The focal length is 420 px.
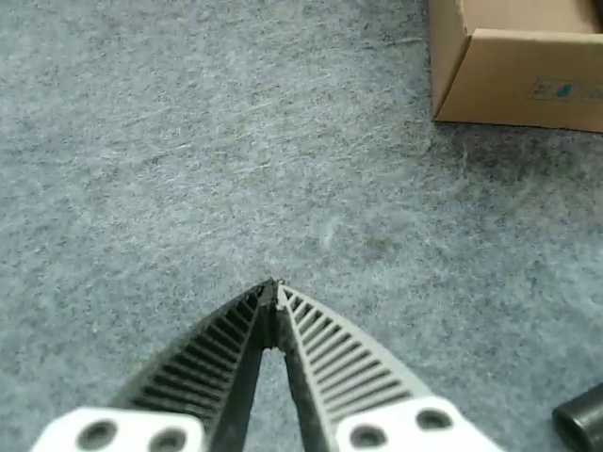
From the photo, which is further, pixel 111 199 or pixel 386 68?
pixel 386 68

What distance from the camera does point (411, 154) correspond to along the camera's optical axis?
7.68 inches

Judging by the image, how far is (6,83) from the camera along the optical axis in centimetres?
22.4

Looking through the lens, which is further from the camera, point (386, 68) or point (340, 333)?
point (386, 68)

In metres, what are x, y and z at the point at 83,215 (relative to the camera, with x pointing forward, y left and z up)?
(0.191, 0.098, 0.005)

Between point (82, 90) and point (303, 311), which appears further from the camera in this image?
point (82, 90)

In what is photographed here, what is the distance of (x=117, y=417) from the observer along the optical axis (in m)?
0.074

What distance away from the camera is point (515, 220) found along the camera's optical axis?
18.0cm

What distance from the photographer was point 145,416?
75mm

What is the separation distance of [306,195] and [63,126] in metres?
0.127

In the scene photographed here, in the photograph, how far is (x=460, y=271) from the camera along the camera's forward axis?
173 millimetres

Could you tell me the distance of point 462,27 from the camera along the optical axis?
159 mm

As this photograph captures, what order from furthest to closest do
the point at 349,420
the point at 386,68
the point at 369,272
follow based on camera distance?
1. the point at 386,68
2. the point at 369,272
3. the point at 349,420

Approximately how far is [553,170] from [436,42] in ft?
0.259

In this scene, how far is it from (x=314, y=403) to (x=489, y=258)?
0.391ft

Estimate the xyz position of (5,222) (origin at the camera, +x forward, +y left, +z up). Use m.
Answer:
(0.191, 0.133, 0.002)

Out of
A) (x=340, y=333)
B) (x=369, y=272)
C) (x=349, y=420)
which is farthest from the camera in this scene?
(x=369, y=272)

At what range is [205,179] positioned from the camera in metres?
0.195

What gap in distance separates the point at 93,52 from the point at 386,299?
199 millimetres

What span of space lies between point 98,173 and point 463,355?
17.6 centimetres

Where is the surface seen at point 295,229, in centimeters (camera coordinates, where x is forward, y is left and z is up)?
(18.3, 0.3, -0.1)

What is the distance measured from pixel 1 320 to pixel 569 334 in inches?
8.84

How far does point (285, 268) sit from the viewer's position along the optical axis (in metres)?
0.177
